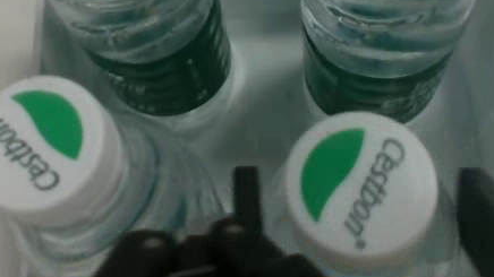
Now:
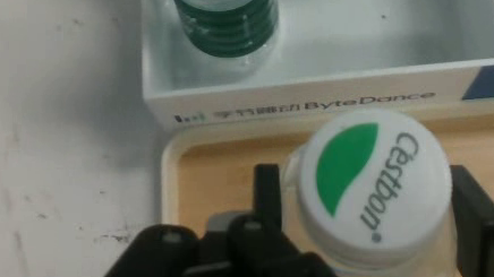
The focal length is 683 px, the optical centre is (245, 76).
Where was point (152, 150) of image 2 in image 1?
out of view
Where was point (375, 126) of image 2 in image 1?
moved
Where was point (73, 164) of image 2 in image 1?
out of view
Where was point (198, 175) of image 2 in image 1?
out of view
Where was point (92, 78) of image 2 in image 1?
out of view
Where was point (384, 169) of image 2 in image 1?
moved
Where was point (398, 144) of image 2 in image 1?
moved
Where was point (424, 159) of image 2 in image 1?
moved
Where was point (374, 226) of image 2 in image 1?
moved
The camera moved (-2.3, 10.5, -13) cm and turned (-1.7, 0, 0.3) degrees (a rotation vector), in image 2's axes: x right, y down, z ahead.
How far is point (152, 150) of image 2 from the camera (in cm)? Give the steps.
Same point in image 1: out of view, so can't triangulate
Depth ≈ 43.3 cm
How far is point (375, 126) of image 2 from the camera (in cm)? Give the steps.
Same point in image 1: it moved, so can't triangulate
Depth ≈ 16.5 cm
